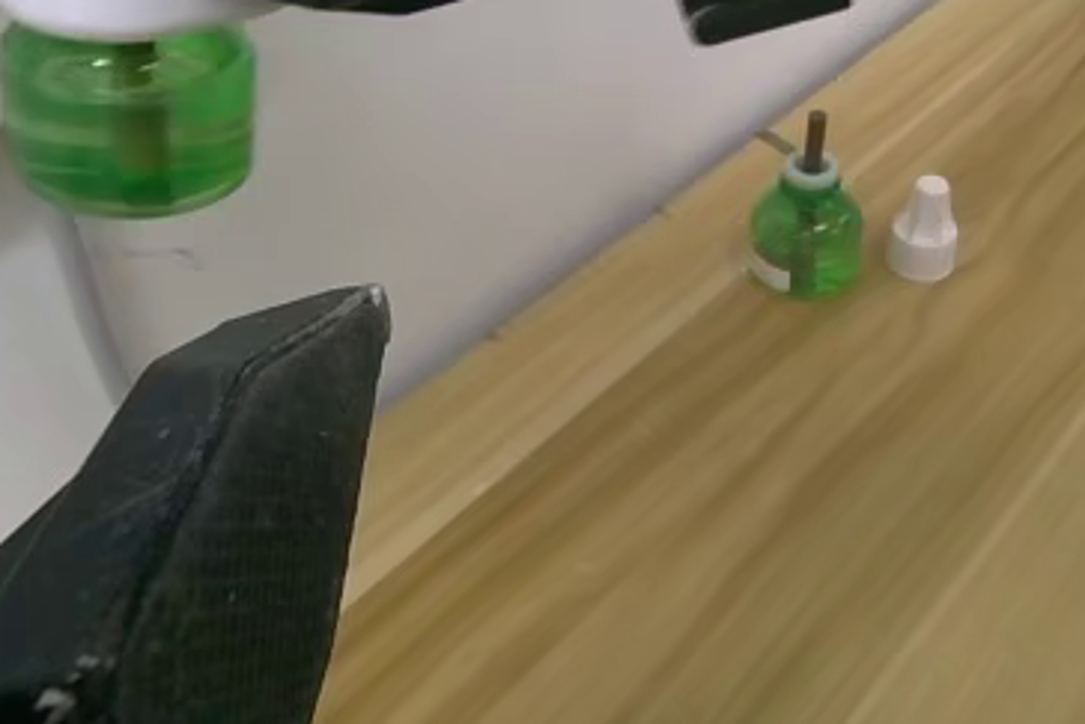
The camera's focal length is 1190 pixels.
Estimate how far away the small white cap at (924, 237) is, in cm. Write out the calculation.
Physical size ≈ 4.3 cm
Endpoints: (924, 177), (924, 281)
Size in pixels = 281 − 177 = 104 px
Depth = focal length × physical size ÷ size in pixels = 1190 × 4.3 ÷ 104 = 49.2 cm
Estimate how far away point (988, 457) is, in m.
0.416
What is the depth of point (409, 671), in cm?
36.0
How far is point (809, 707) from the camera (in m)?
0.347
